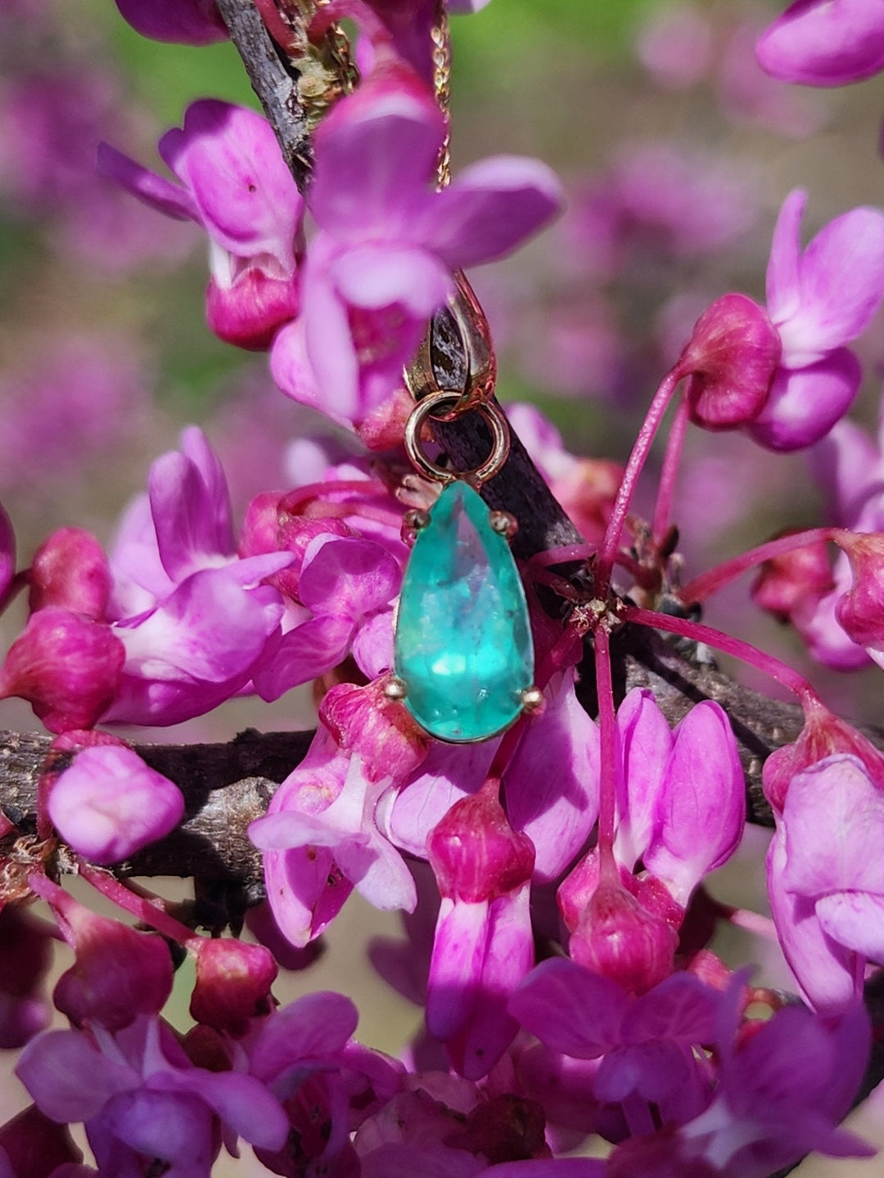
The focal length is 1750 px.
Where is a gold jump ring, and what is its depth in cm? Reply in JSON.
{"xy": [453, 475], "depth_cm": 8.4}
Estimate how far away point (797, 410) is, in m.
0.095
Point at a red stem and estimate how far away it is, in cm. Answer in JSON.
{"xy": [605, 755], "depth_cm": 8.1}
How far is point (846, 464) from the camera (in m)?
0.111
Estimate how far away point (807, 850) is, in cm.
7.8
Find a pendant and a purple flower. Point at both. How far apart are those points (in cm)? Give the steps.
Pendant: at (462, 612), depth ≈ 7.8 cm
Purple flower: at (391, 241), depth ≈ 7.2 cm
Gap across the image ≈ 1.5 cm
Depth gap = 7.8 - 7.2 = 0.6 cm
Distance = sqrt(gap across the image^2 + depth gap^2) = sqrt(1.5^2 + 0.6^2) = 1.6 cm
